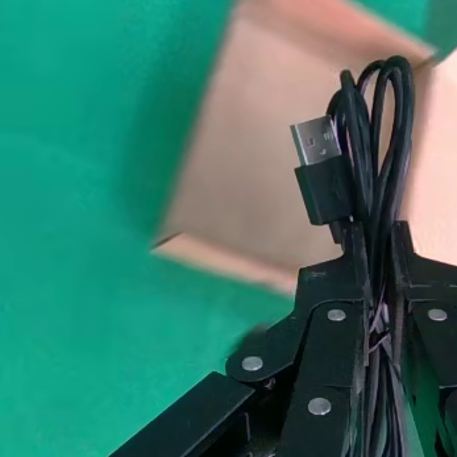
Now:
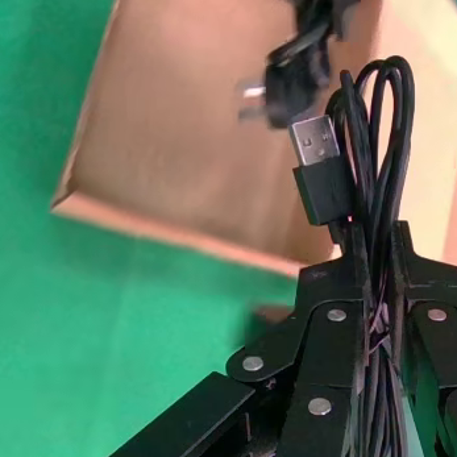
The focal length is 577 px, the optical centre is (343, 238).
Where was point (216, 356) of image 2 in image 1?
hidden
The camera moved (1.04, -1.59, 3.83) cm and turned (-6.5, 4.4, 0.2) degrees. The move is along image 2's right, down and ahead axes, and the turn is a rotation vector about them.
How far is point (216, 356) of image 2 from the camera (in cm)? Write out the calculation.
In image 1: hidden, so can't triangulate
Depth by eye ≈ 35.6 cm
